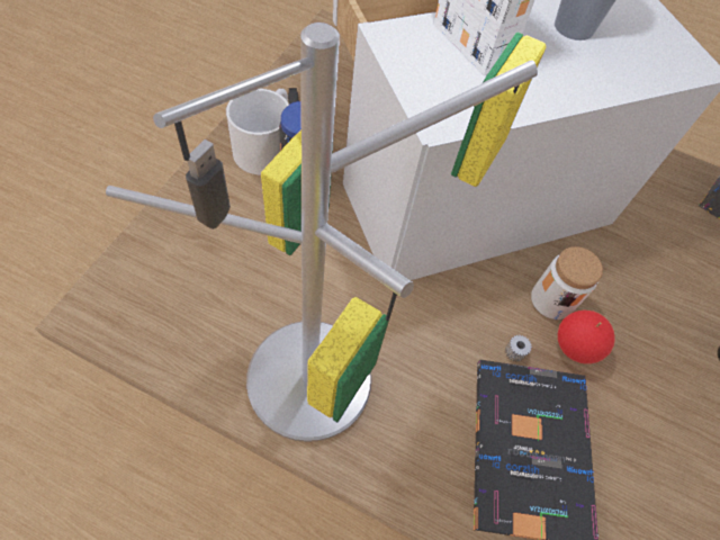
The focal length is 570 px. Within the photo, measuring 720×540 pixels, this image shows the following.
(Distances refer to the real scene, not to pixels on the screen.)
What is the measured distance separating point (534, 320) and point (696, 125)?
1.61 meters

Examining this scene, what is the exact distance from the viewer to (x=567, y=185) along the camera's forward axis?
71.9 centimetres

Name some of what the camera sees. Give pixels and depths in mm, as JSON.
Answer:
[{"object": "jar", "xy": [567, 282], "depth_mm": 711}, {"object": "sponge", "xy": [344, 359], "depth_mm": 395}, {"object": "plug", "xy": [207, 186], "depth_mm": 242}]

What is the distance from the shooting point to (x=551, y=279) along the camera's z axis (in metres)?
0.73

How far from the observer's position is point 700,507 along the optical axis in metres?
0.68

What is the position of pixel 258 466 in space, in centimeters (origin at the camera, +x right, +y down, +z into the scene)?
(-22.9, 44.1, 128.0)

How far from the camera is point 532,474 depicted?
0.67m

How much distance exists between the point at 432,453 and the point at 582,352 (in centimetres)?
22.7

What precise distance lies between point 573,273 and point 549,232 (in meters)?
0.13

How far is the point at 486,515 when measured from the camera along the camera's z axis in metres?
0.64

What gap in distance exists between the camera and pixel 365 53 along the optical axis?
25.08 inches

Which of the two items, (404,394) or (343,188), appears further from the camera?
(343,188)

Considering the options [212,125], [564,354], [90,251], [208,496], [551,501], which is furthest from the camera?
[212,125]

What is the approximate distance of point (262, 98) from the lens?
852 millimetres

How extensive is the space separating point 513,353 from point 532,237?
18.3 centimetres

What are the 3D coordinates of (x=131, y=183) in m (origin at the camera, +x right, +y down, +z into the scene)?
(-0.659, -0.248, 1.641)

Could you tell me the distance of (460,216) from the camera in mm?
692
